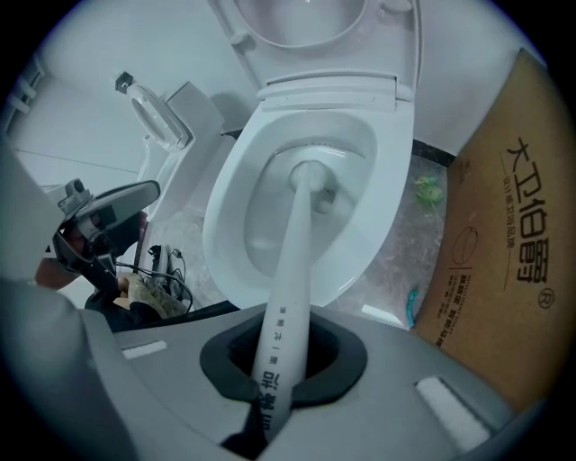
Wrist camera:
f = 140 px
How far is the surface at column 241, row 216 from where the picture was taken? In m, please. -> 0.306 m.
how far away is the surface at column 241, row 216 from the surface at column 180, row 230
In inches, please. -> 46.2 in.
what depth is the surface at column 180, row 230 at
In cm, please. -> 107.0 cm.
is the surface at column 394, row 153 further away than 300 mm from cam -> No.
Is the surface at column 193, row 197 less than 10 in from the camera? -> No.
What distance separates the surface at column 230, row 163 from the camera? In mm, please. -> 278 mm.
